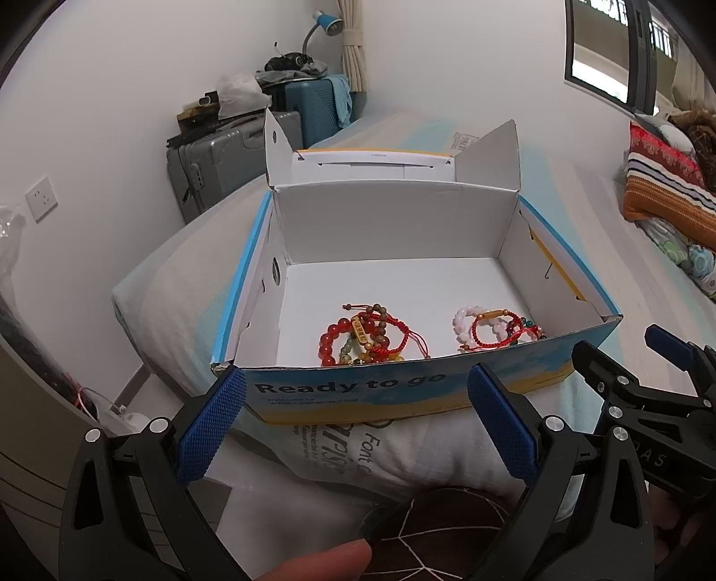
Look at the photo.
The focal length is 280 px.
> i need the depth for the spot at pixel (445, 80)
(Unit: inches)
approximately 37 in
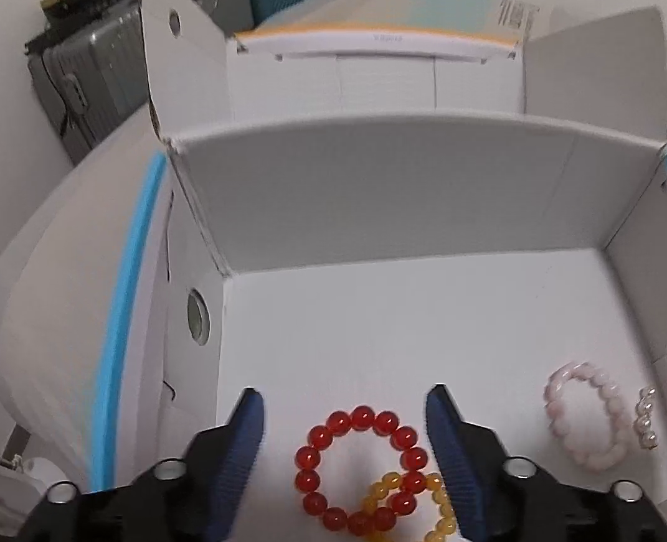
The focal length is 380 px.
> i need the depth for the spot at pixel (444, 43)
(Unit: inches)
approximately 15 in
